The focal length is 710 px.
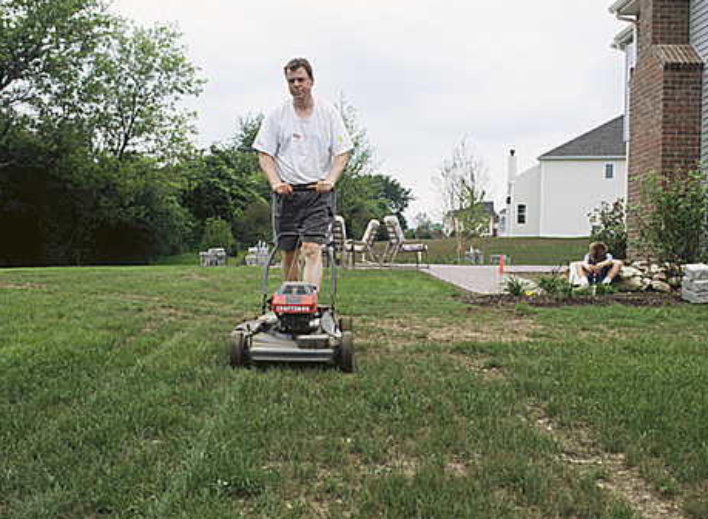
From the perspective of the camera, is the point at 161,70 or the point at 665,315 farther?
the point at 161,70

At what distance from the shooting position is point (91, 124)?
35300 mm

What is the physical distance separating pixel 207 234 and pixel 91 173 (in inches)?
254

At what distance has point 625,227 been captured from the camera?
14720mm

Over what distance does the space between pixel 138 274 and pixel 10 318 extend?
890 centimetres

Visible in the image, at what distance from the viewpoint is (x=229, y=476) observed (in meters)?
2.62

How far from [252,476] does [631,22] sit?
1591 cm

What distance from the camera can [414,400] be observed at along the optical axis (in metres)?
3.84

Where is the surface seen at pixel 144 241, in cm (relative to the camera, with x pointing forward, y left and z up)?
(3819, 1131, 94)

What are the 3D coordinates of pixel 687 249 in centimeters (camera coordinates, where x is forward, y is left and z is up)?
(1030, -479, 14)

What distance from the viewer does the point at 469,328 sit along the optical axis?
22.4ft

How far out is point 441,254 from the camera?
99.0 feet

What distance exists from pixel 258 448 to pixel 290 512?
62cm

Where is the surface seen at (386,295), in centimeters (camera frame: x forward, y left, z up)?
(987, -45, -51)

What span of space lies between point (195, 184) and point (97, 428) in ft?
127

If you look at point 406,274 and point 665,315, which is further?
point 406,274

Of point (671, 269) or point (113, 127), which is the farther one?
point (113, 127)

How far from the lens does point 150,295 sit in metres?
9.89

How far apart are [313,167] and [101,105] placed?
33459 mm

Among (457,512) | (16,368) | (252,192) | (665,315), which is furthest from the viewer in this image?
(252,192)

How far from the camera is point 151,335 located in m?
6.05

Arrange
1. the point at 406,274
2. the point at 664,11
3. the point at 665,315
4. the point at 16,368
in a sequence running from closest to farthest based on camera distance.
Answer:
1. the point at 16,368
2. the point at 665,315
3. the point at 664,11
4. the point at 406,274

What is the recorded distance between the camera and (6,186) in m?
31.4
